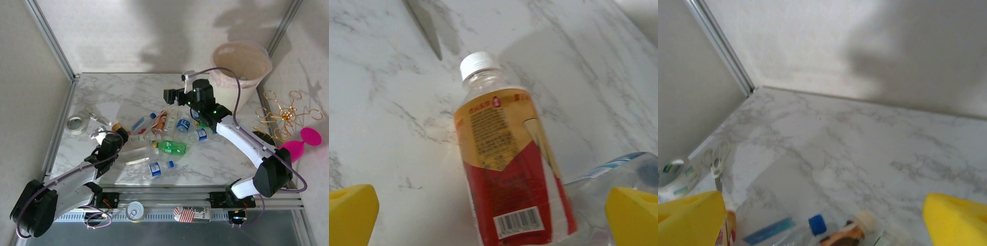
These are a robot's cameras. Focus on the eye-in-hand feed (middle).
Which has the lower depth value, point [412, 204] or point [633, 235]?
point [633, 235]
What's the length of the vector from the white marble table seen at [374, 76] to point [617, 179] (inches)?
7.7 inches
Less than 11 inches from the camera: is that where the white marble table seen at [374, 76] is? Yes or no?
yes
